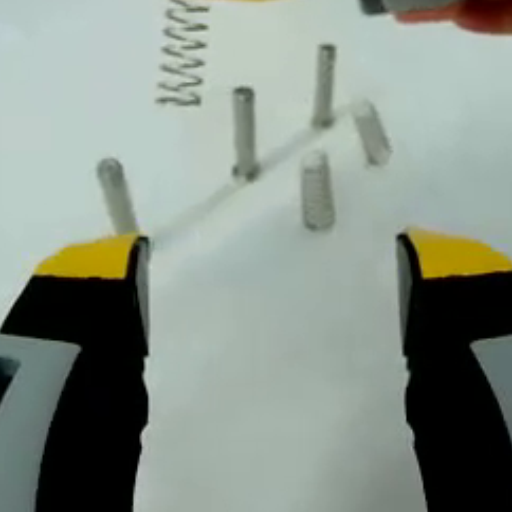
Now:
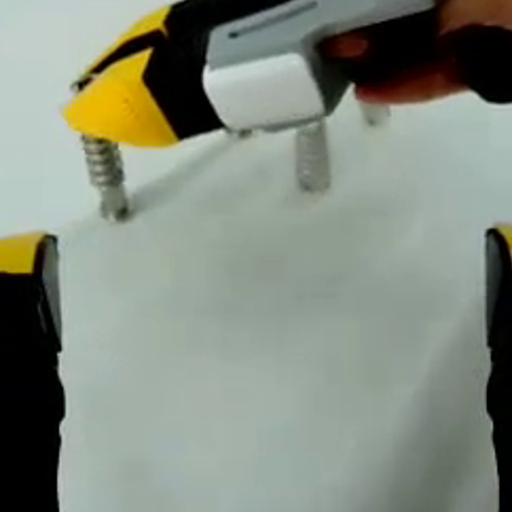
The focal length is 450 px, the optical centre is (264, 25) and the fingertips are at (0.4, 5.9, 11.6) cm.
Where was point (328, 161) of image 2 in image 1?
[331, 201]
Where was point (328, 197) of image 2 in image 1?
[334, 233]
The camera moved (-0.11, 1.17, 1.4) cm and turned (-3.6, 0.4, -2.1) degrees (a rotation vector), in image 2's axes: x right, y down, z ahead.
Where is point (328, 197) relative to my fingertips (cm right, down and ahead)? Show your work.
Match in image 1: (334, 233)
Lens distortion: too large to triangulate
Estimated depth ≈ 20.6 cm
Right of the camera ≈ 3.1 cm
Down from the camera ≈ 8.4 cm
Offset = (right, down, depth) − fingertips = (3.1, 8.4, 20.6) − (0.4, 5.9, 11.6) = (2.7, 2.5, 9.0) cm
Between the fingers? no
